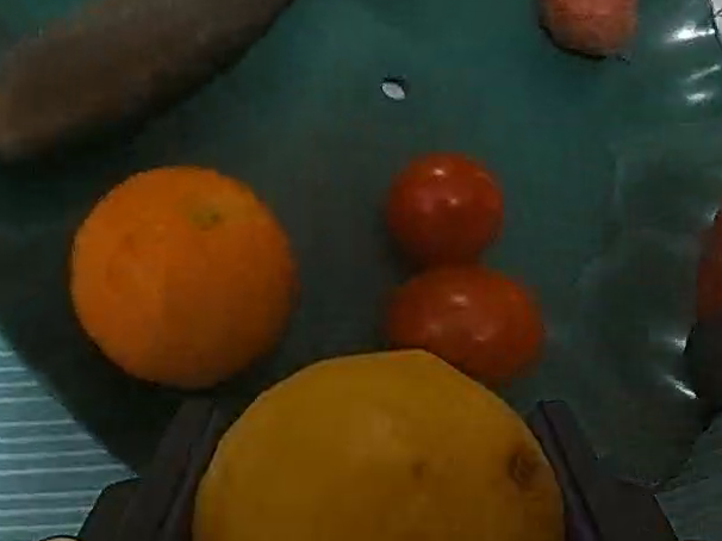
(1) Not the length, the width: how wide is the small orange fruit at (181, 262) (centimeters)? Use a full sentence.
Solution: Side to side, the width of the small orange fruit at (181, 262) is about 4.3 cm.
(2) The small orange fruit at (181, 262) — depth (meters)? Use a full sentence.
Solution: Relative to the camera, the small orange fruit at (181, 262) sits at a depth of 0.130 m.
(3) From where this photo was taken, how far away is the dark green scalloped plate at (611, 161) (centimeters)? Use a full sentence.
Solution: Seen from the camera, the dark green scalloped plate at (611, 161) lies at a depth of 21.6 cm.
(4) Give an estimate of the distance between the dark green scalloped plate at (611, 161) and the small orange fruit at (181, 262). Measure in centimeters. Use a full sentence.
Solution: In the real scene, the dark green scalloped plate at (611, 161) and the small orange fruit at (181, 262) are separated by 14.1 cm, point to point.
